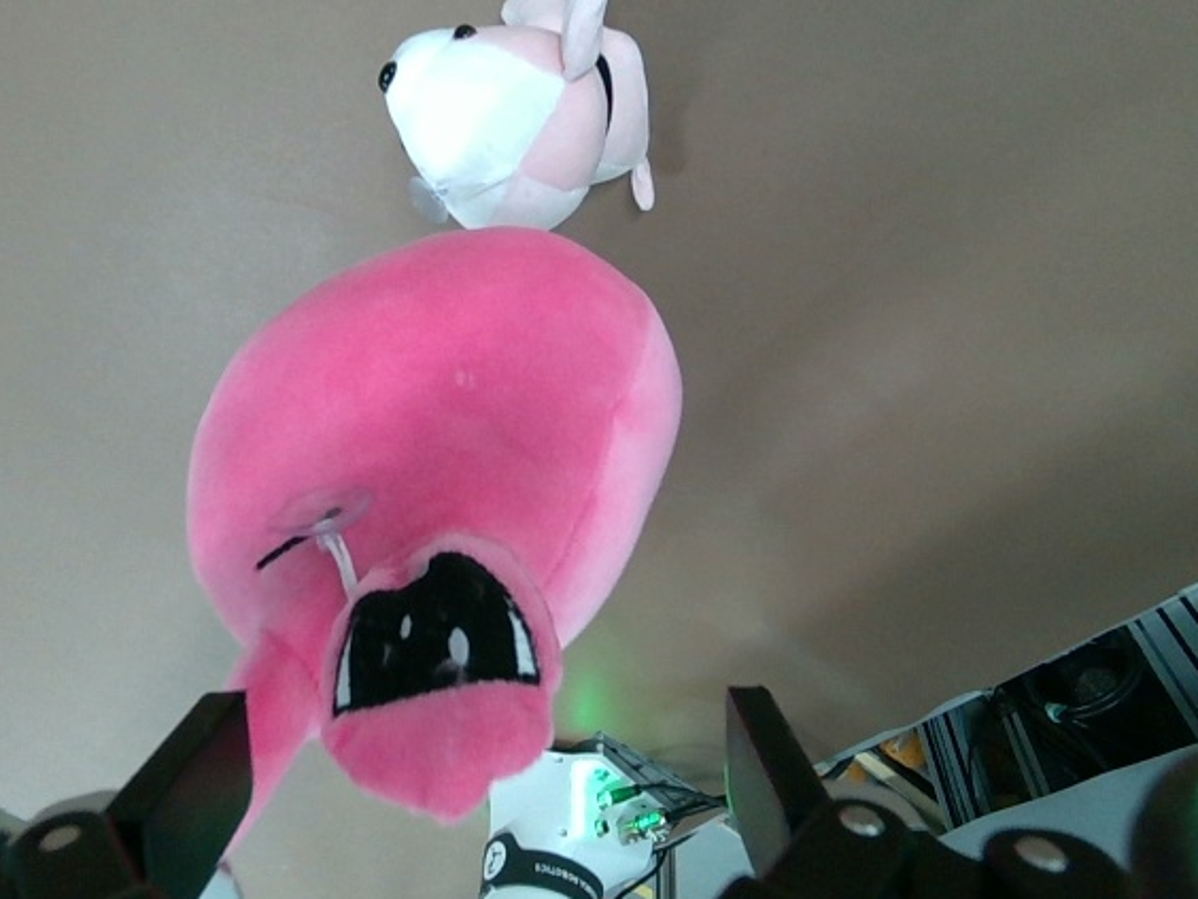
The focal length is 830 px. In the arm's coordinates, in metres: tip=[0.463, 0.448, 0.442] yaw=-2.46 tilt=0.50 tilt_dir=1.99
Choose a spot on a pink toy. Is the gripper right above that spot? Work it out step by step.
Pink toy: pixel (521, 113)
Where the gripper would land: (488, 702)
Gap right in the image ≈ -0.035 m (measured parallel to the ground, though from here the point appears right of the landing spot)
Gap up in the image ≈ 0.038 m
Image right, in the arm's axes = (cos(yaw), sin(yaw)) = (cos(-2.46), sin(-2.46)) = (-0.777, -0.630)
Image up, in the arm's axes = (-sin(yaw), cos(yaw)) = (0.630, -0.777)
Move = gap right * image right + gap up * image up = -0.035 * (-0.777, -0.630) + 0.038 * (0.630, -0.777) = (0.051, -0.007) m
New position = tip + move = (0.463, 0.448) + (0.051, -0.007) = (0.514, 0.441) m
Distance to move = sqrt(0.051^2 + (-0.007)^2) = 0.051 m
Lined up (within 0.02 m)? 0.051 >= 0.02, so no
